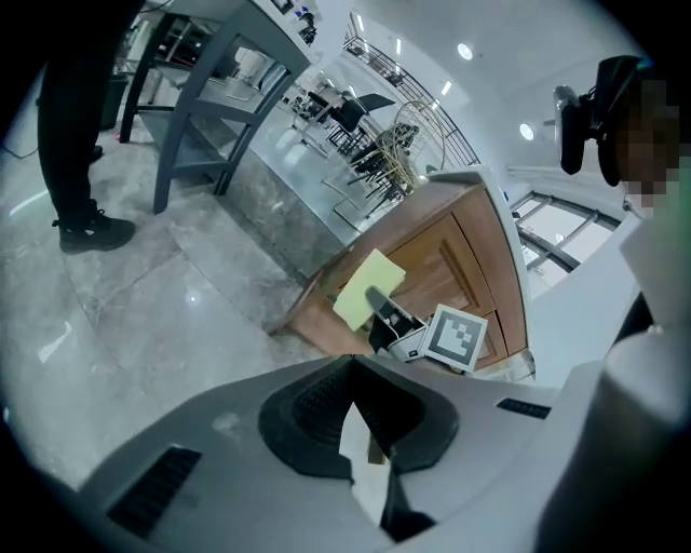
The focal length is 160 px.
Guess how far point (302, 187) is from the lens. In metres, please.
Roughly 0.737 meters.
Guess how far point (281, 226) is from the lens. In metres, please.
Roughly 0.742 meters.
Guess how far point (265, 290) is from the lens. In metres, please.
Roughly 0.650 meters.
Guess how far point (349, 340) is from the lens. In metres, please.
Roughly 0.680 meters.
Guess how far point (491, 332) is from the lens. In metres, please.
Roughly 0.349 meters.
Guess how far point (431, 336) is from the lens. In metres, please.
Roughly 0.174 meters.
